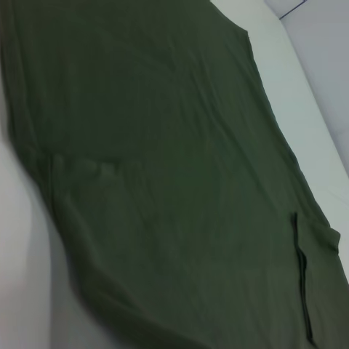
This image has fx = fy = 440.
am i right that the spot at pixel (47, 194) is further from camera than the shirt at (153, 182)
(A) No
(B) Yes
(A)
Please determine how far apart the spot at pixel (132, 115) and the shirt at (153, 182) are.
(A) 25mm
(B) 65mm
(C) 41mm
(B)
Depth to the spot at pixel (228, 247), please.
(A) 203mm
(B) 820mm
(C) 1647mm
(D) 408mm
(D)
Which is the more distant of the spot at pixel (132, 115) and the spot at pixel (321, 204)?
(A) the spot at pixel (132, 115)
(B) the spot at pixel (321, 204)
(B)
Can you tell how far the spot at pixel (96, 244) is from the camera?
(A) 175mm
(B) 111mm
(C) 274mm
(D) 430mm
(C)
